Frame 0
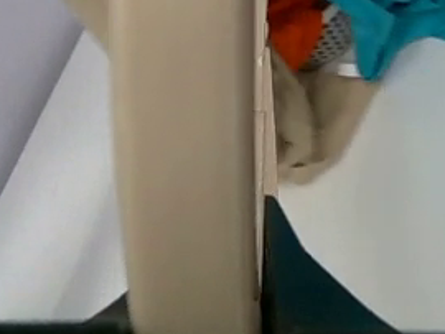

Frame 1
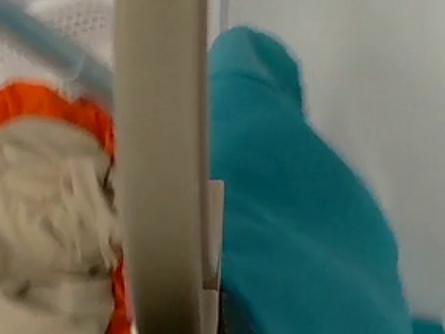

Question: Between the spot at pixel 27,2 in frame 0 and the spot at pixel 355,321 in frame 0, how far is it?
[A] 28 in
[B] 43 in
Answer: B

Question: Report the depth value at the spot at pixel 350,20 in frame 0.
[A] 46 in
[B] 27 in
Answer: B

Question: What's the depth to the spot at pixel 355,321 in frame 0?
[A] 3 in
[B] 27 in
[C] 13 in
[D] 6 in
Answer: A

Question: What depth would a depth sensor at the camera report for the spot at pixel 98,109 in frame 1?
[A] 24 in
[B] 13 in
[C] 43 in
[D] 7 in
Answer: A

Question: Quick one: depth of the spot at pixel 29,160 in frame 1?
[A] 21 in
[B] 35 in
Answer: A

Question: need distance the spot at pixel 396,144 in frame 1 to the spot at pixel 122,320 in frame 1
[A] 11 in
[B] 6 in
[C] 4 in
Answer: A

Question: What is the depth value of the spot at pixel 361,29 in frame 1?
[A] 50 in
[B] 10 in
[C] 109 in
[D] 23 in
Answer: D

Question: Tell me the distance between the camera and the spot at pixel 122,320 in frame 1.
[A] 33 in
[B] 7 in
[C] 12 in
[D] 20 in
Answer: D

